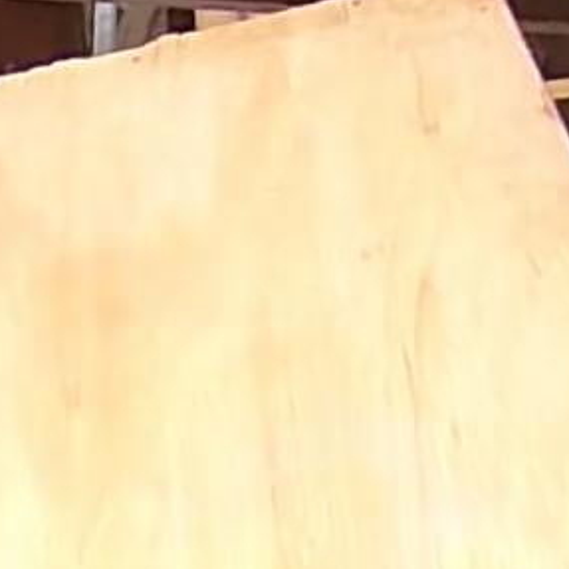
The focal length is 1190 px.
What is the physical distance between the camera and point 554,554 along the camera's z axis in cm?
40.7

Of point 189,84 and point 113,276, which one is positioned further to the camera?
point 189,84

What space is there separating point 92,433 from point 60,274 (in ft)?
0.331

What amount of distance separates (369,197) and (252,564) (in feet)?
0.689

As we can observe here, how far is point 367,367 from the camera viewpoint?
49.2 centimetres

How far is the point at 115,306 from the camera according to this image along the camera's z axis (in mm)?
553

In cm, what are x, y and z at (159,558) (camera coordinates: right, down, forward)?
(-4.7, 10.3, 44.4)

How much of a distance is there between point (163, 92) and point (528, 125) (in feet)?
0.719

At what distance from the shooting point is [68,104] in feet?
2.313

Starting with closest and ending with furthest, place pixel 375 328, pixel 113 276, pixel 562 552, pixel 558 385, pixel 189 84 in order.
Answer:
pixel 562 552, pixel 558 385, pixel 375 328, pixel 113 276, pixel 189 84

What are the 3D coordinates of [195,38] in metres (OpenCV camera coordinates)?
(-0.055, -0.151, 0.735)

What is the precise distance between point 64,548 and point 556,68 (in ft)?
4.320

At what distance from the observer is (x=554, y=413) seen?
45.5 cm

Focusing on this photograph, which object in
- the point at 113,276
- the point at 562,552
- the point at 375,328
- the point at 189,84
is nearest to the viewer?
the point at 562,552

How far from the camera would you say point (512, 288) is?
1.676 ft

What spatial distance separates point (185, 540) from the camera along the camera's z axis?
44.7 centimetres

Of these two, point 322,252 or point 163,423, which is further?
point 322,252

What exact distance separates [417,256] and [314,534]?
0.153 metres

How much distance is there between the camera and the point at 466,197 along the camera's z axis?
22.23 inches

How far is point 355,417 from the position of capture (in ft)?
1.551

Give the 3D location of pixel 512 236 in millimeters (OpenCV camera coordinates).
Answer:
(101, -21, 535)

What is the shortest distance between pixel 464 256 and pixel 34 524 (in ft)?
0.716

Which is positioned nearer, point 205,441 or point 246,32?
point 205,441
